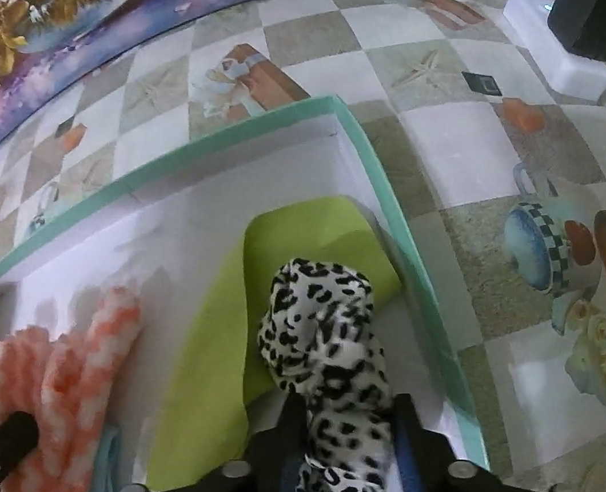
Pixel x=451, y=299: less than 27 centimeters from camera? Return JSON. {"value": true}
Range to pixel x=203, y=203? In centimetres, please. No need to be exact. Return JSON. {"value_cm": 19}
Estimate the real-world distance between pixel x=245, y=467 and pixel x=451, y=299. In centimetres, please. No need to be exact. Return JSON. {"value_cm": 11}
